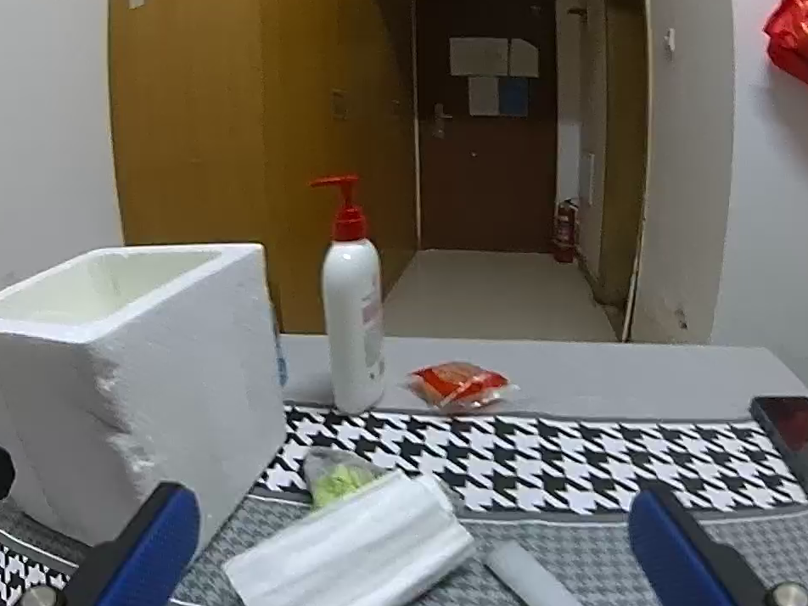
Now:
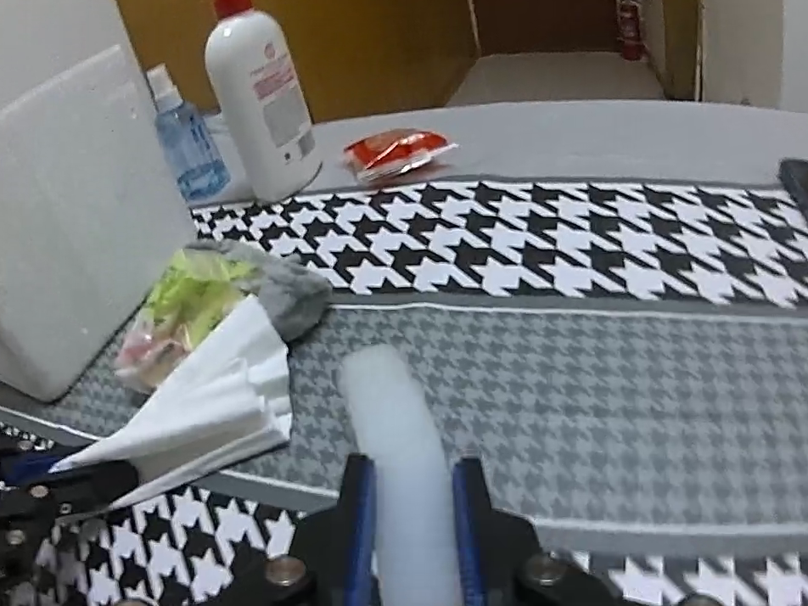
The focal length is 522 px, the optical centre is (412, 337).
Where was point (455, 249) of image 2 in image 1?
[540, 477]
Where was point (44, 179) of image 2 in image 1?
[201, 367]
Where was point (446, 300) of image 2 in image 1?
[548, 518]
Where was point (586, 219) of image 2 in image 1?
[626, 454]
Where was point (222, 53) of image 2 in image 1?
[342, 276]
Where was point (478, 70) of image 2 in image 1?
[418, 262]
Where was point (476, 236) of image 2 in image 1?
[551, 467]
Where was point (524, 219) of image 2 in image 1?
[582, 453]
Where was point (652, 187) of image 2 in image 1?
[664, 425]
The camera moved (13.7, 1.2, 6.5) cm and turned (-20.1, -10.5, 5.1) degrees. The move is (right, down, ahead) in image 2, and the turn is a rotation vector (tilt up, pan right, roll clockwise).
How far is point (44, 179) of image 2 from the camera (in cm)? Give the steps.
Match in image 1: (201, 367)
Lens distortion: too large to triangulate
Estimated depth: about 23.1 cm
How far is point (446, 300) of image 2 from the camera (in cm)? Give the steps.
Match in image 1: (548, 518)
Lens distortion: too large to triangulate
Estimated depth: about 25.3 cm
